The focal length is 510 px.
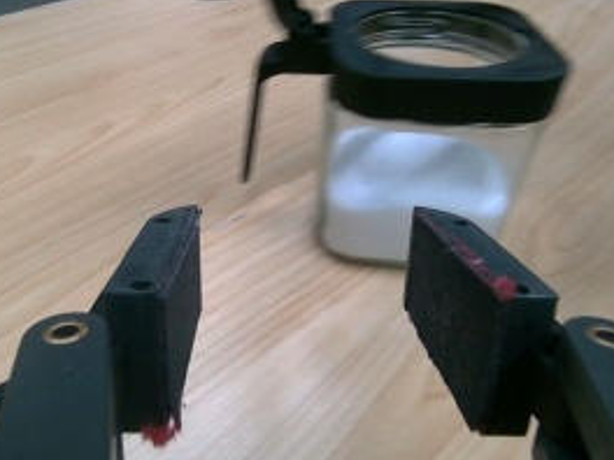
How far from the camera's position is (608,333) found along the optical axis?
0.231ft

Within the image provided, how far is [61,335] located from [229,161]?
19.7cm

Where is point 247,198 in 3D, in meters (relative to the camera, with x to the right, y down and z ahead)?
(-0.028, -0.015, 0.235)

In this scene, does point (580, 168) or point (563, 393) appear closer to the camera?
point (563, 393)

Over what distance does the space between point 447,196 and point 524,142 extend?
30mm

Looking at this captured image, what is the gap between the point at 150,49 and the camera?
1.184 ft

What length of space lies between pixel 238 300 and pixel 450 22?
13.4 centimetres

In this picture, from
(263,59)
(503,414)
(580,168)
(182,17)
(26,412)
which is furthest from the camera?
(182,17)

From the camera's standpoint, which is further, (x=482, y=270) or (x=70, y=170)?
(x=70, y=170)

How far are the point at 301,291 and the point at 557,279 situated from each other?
100mm

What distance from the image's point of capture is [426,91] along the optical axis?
0.152m

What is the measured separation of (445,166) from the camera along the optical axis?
0.176 meters

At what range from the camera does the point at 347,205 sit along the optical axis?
0.624 feet

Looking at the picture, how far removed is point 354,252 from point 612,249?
4.31 inches

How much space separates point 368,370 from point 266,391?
3.5cm

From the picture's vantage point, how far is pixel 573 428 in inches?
2.63

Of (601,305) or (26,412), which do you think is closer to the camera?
(26,412)

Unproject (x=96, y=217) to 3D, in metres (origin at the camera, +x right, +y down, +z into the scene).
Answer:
(-0.095, -0.006, 0.220)

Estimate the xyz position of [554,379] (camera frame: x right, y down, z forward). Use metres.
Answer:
(0.033, 0.020, 0.071)

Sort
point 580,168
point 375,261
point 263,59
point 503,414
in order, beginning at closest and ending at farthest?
point 503,414 < point 263,59 < point 375,261 < point 580,168

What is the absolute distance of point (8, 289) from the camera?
185 mm

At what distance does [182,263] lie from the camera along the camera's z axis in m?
0.085

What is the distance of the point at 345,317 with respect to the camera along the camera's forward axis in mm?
186
